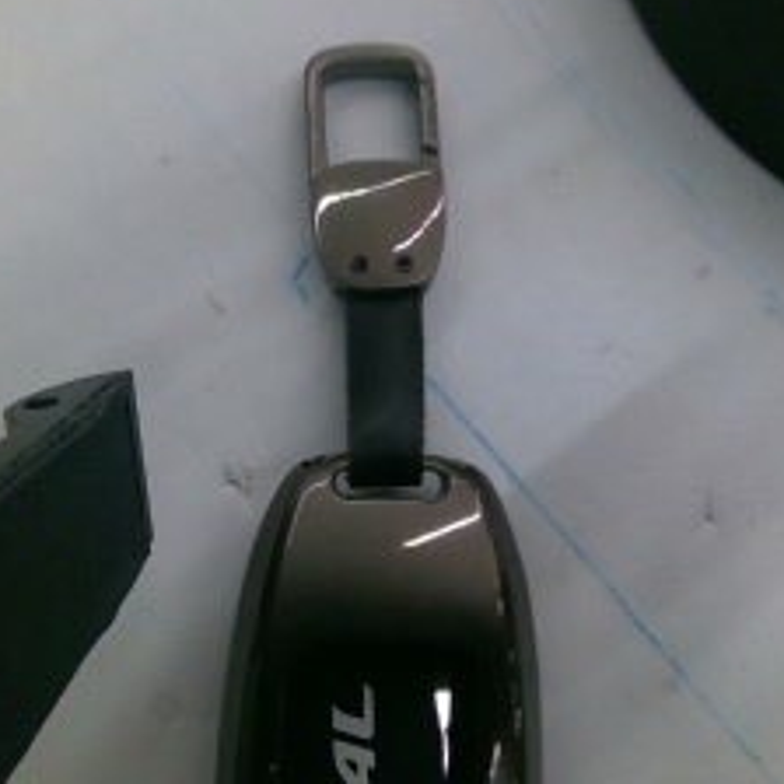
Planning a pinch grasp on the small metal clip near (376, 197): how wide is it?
To grasp the small metal clip near (376, 197), the gripper must open about 0.8 in.

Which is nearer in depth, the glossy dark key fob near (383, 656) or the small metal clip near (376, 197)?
Between the glossy dark key fob near (383, 656) and the small metal clip near (376, 197), the one that comes first in depth is the glossy dark key fob.

